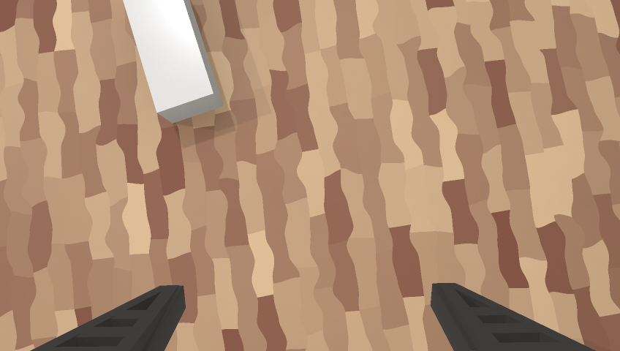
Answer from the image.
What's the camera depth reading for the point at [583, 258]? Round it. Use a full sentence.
The point at [583, 258] lies at roughly 21 centimetres from the camera.
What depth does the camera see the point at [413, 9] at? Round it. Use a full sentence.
The point at [413, 9] has a depth from the camera of 23 centimetres.
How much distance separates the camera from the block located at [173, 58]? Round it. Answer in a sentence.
The distance between the camera and the block located at [173, 58] comes out to 21 centimetres.
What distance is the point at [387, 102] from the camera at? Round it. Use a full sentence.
Along the camera's viewing axis, the point at [387, 102] is 23 centimetres out.
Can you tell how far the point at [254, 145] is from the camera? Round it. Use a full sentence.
The point at [254, 145] lies at roughly 23 centimetres from the camera.
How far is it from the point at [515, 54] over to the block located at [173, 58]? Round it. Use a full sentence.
The direct distance between the point at [515, 54] and the block located at [173, 58] works out to 19 centimetres.
